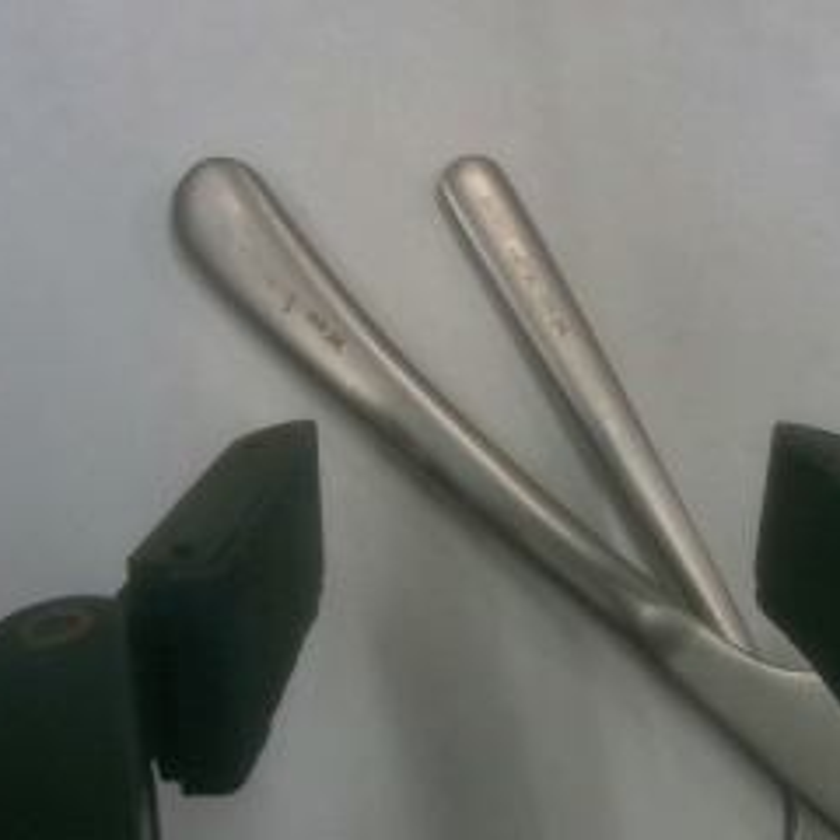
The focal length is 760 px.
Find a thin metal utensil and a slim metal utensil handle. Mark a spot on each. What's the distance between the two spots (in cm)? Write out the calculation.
Thin metal utensil: pixel (775, 705), depth ≈ 12.8 cm
Slim metal utensil handle: pixel (495, 222), depth ≈ 14.2 cm
Gap across the image ≈ 9.8 cm
Depth gap = 14.2 − 12.8 = 1.4 cm
Distance = √(gap across the image² + depth gap²) = √(9.8² + 1.4²) = 9.9 cm
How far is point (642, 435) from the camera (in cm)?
14.0
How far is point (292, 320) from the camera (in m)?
0.13
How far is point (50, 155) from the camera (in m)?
0.13
